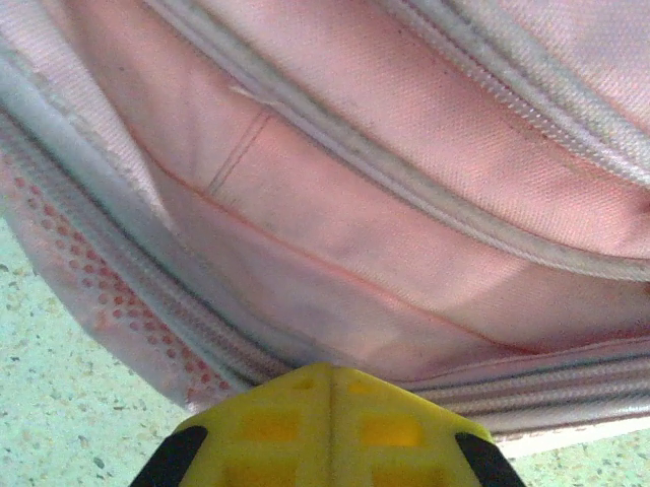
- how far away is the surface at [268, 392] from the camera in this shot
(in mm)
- From the viewpoint of this photo, the surface at [268, 392] is 76 mm away.
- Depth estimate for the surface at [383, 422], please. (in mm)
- The depth of the surface at [383, 422] is 71 mm.
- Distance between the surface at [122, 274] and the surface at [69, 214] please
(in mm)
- In the real scene, the surface at [122, 274] and the surface at [69, 214] are separated by 20 mm, point to point.
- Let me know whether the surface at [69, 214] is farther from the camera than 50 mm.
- yep
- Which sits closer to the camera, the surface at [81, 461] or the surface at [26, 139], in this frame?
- Of the surface at [81, 461] and the surface at [26, 139], the one in front from the camera's view is the surface at [26, 139].
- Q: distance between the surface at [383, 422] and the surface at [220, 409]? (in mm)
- The surface at [383, 422] and the surface at [220, 409] are 29 mm apart.
